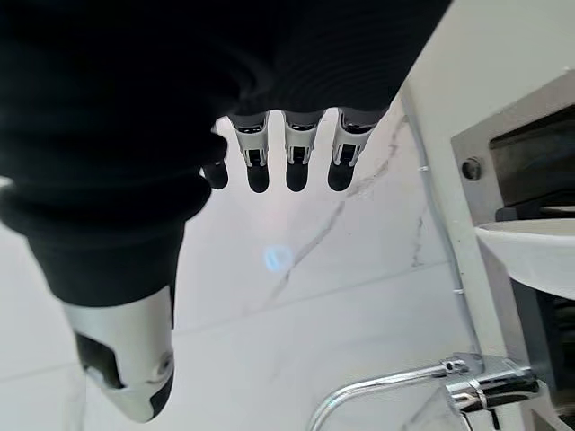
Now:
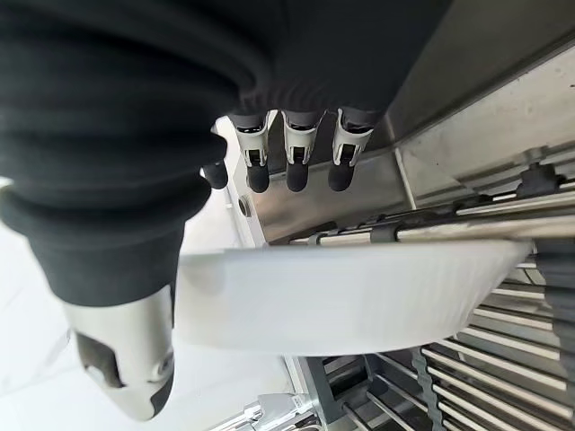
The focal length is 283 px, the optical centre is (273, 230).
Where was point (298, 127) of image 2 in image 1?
on the gripper
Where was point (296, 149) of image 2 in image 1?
on the gripper
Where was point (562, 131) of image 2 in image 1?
out of view
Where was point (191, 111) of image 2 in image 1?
on the gripper
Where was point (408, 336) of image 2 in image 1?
out of view
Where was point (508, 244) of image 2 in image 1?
out of view
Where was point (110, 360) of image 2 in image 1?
on the gripper
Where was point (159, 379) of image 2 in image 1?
on the gripper
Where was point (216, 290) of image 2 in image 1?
out of view
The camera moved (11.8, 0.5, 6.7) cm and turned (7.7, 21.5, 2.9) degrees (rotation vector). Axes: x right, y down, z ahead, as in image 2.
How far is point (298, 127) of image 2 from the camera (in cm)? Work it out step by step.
In image 1: it moves with the camera, so can't triangulate
Depth ≈ 14.0 cm
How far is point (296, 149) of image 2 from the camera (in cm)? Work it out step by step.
In image 1: it moves with the camera, so can't triangulate
Depth ≈ 16.5 cm
